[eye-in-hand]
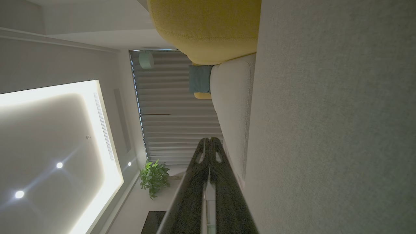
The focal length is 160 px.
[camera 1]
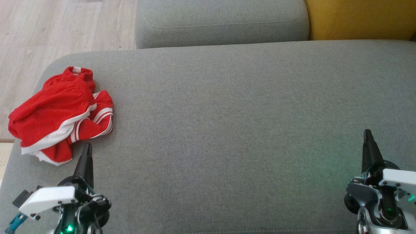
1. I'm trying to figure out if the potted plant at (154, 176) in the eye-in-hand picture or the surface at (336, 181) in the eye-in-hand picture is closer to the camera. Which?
surface at (336, 181) in the eye-in-hand picture
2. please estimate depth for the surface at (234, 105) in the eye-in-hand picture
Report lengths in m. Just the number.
0.72
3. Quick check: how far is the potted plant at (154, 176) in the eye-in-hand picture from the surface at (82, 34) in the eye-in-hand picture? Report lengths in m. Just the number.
2.85
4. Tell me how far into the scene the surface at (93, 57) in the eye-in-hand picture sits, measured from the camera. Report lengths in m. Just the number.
2.71
